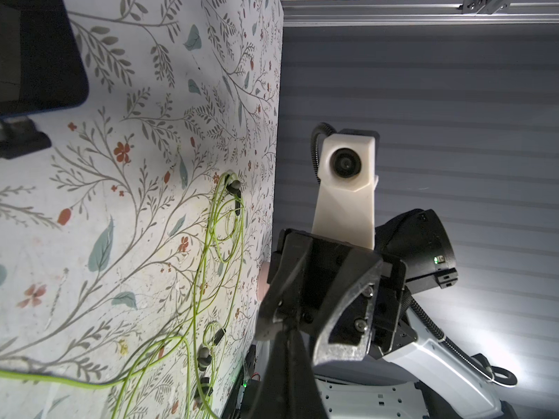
Input: what is distance between the point at column 120, row 243 and the point at column 38, row 345
[centimeters] No need to be exact. Format: JSON
Output: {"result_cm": 6}
Input: what is distance between the point at column 474, row 389 and the point at column 212, row 259
[centimeters] No need to be exact. Format: JSON
Output: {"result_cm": 36}
Input: what is distance between the point at column 492, row 190 and the point at column 367, row 225
[centimeters] No need to be exact. Format: JSON
Output: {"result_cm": 63}
Input: What distance is the point at column 492, row 190 from the camera at, in centimeters? No need to be exact. Format: JSON
Output: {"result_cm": 58}
Input: What depth does the camera see the point at column 150, row 58 at, in centimeters? No need to be exact. Format: JSON
Output: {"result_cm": 17}
Input: The point at column 120, row 243 and the point at column 474, row 389: which one is nearer to the camera? Format: JSON
Output: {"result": "point at column 120, row 243"}
